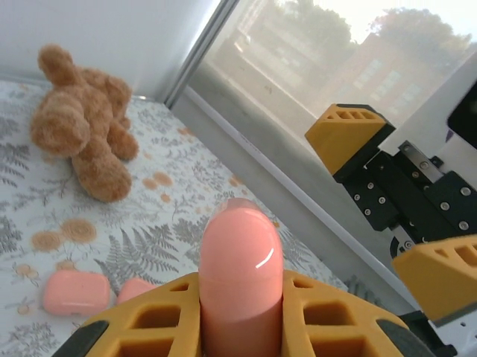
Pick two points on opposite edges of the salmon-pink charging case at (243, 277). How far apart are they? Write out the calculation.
True size ≈ 2.1 cm
Endpoints: (199, 277), (282, 277)
Size in the image = 282 - 199 = 83 px
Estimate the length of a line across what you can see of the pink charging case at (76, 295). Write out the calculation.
True size ≈ 4.2 cm
Endpoints: (76, 271), (76, 314)
Size in the image = 314 - 271 = 43 px
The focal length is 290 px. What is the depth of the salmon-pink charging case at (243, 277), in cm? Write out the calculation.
Distance from the camera = focal length · true size / size in the image = 290 · 2.1 / 83 = 7.3 cm
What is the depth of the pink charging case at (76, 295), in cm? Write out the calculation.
Distance from the camera = focal length · true size / size in the image = 290 · 4.2 / 43 = 28.3 cm
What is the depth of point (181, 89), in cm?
89.1
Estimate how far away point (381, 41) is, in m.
0.692
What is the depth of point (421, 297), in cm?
13.8
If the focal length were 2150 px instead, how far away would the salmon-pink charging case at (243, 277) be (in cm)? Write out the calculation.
Distance from the camera = focal length · true size / size in the image = 2150 · 2.1 / 83 = 54.4 cm
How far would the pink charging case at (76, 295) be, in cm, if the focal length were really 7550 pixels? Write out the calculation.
Distance from the camera = focal length · true size / size in the image = 7550 · 4.2 / 43 = 737.4 cm
